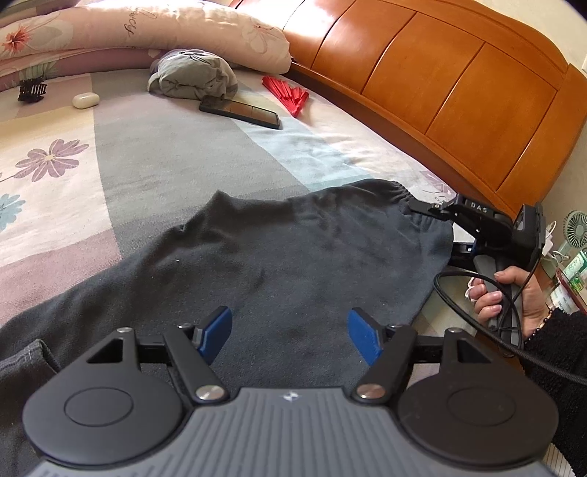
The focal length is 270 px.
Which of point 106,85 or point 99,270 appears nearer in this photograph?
point 99,270

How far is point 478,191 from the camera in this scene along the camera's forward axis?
57.9cm

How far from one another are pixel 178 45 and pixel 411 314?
80.8 centimetres

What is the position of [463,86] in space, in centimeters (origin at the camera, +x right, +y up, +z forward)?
(47.6, 44.2, 54.3)

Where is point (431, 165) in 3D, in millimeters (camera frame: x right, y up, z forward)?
(389, 226, 661)

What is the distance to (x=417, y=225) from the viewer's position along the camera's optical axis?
1.202 feet

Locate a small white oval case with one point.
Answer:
[86,99]

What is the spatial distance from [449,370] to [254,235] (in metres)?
0.21

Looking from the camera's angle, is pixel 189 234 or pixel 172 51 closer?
pixel 189 234

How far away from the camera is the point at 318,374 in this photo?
180 mm

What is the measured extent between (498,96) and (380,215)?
57.4 cm

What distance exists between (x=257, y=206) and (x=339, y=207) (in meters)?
0.12

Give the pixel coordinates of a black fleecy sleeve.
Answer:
[561,352]

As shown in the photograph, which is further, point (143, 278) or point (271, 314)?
point (271, 314)

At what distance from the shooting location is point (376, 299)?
0.26m

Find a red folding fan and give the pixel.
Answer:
[288, 93]

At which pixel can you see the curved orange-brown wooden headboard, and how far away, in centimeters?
(440, 80), 58.4 centimeters

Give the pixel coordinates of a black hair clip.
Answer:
(32, 90)

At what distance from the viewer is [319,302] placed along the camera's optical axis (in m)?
0.23

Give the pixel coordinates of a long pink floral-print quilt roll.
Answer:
[139, 33]

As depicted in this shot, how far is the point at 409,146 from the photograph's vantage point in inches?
27.34

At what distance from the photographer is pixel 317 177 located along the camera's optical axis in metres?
0.39

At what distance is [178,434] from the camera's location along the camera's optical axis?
0.04m
